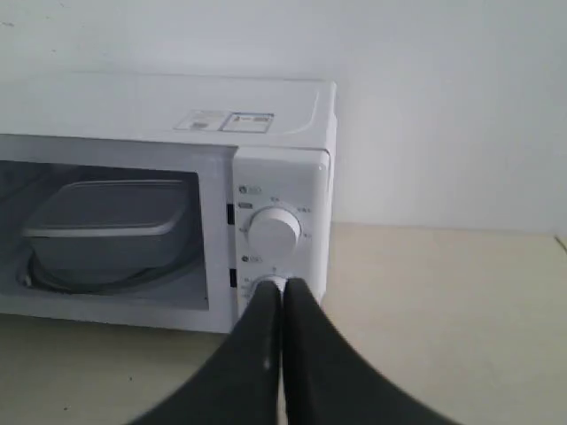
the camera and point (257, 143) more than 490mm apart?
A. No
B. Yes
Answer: A.
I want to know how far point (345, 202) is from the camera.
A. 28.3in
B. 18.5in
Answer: A.
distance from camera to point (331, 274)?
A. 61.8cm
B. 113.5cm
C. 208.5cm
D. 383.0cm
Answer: A.
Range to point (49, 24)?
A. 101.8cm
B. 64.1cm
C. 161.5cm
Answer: B.
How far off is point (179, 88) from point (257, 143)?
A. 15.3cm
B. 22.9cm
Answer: B.
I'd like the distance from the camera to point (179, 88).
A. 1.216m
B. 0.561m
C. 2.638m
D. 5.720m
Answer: B.
